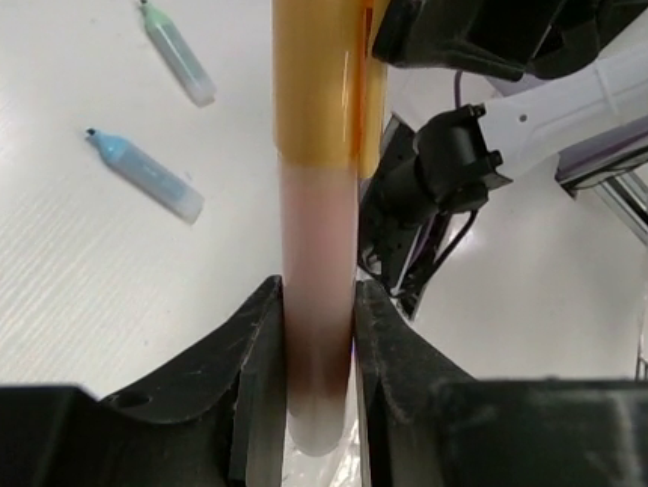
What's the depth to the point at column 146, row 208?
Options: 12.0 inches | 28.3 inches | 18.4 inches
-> 18.4 inches
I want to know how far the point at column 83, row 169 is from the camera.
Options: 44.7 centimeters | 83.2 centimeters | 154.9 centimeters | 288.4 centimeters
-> 44.7 centimeters
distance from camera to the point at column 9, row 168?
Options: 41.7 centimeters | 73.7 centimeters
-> 41.7 centimeters
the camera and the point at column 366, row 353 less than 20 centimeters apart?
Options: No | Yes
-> Yes
